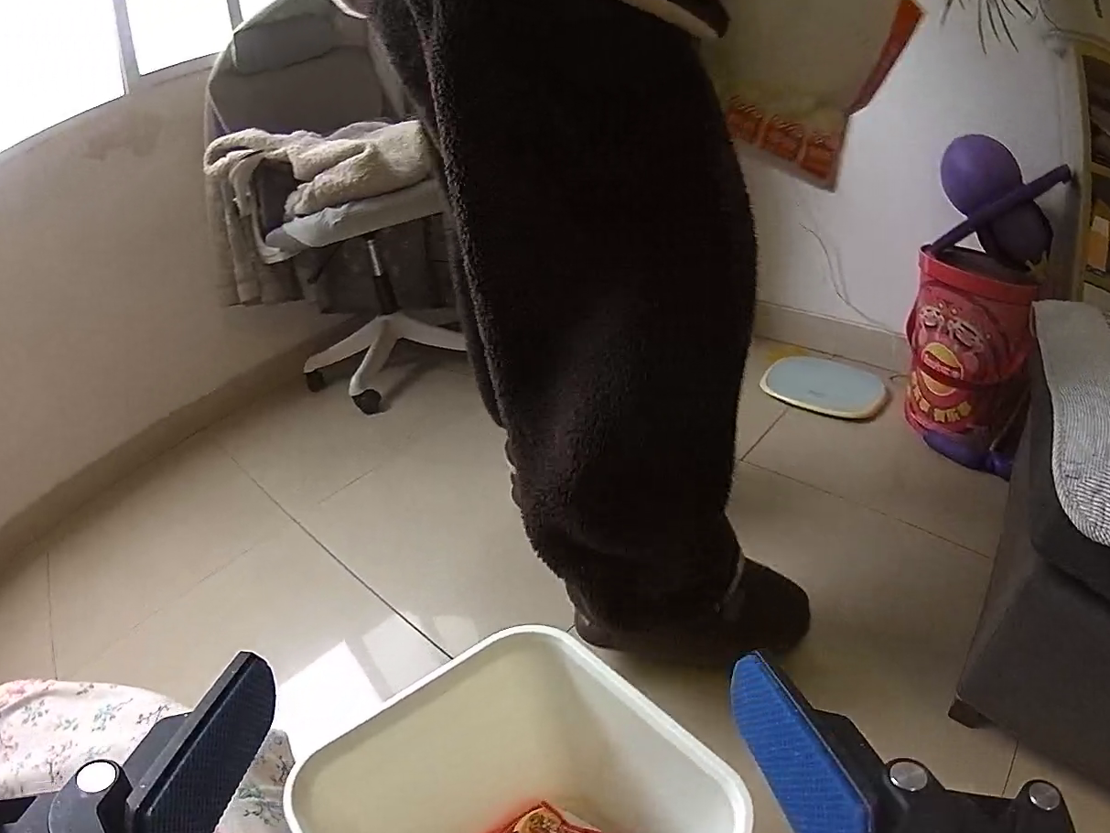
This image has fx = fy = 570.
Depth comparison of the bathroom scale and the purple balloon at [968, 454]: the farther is the bathroom scale.
